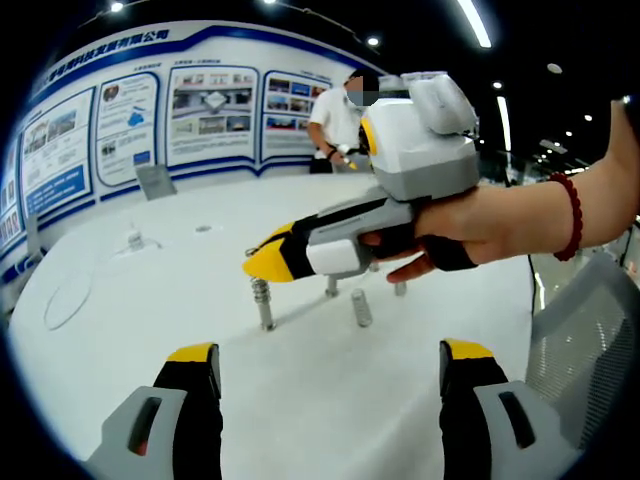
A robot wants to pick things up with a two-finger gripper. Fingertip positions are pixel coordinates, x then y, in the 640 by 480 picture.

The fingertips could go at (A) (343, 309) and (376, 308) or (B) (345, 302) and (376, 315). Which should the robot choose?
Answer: A

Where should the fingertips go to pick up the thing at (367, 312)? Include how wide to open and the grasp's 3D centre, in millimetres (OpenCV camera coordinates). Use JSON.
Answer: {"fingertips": [[344, 308], [375, 306]], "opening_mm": 38, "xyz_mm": [40, 73, 238]}

